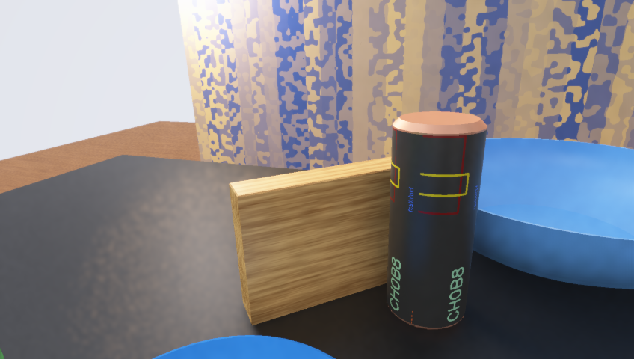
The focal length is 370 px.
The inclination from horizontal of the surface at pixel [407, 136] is 90°.
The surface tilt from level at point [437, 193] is 90°.
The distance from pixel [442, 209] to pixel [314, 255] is 9.2cm.
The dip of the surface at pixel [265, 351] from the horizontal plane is 25°.
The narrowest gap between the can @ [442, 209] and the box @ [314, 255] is 0.8cm.
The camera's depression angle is 19°.
